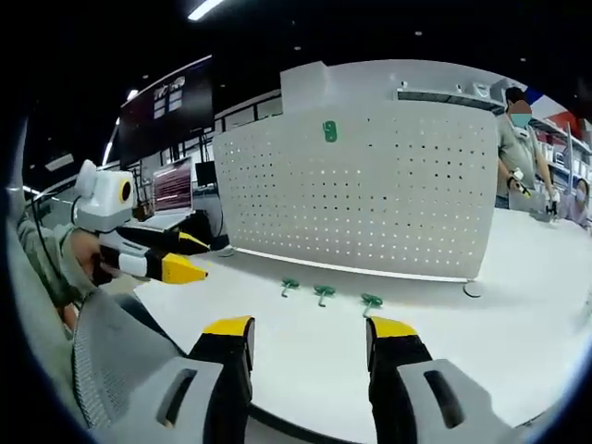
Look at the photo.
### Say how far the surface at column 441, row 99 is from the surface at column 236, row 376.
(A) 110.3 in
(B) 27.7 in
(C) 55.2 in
A

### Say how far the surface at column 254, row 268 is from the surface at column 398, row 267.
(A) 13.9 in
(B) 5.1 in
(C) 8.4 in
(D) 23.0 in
A

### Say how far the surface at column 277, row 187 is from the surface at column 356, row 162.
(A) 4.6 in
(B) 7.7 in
B

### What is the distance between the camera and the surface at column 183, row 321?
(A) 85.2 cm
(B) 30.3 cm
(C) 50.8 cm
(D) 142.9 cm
B

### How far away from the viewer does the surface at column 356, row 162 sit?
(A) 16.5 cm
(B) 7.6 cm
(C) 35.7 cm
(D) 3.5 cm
C

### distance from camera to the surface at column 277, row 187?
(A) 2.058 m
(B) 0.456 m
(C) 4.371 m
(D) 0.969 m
B

